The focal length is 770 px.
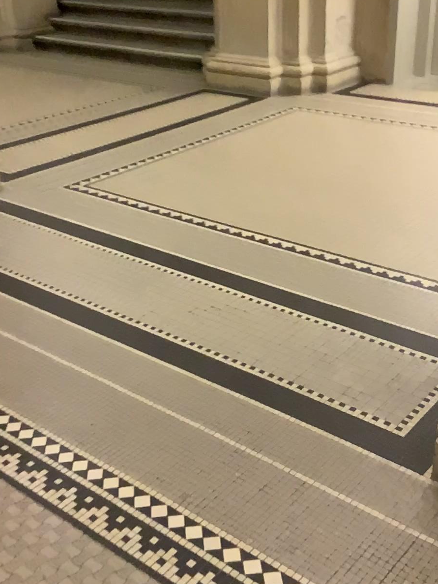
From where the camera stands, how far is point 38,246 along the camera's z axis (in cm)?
372

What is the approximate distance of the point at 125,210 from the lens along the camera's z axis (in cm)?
407

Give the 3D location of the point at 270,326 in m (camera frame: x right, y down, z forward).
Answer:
(0.20, 0.13, 2.97)

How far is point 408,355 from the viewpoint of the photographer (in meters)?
2.71

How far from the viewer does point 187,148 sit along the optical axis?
472 centimetres

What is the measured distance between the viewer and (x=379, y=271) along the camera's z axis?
3.35m

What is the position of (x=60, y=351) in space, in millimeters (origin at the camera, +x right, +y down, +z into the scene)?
(-581, 218, 2861)

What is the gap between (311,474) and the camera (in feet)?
7.23

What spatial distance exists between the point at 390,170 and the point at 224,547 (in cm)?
291

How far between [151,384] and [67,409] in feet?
0.97

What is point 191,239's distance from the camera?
3.76 meters

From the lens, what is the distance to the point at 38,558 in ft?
6.42

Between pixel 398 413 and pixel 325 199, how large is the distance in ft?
6.11

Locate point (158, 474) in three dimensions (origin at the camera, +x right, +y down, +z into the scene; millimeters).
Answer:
(-171, 518, 2219)

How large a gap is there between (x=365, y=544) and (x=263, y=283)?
1522mm

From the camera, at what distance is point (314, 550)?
6.39ft
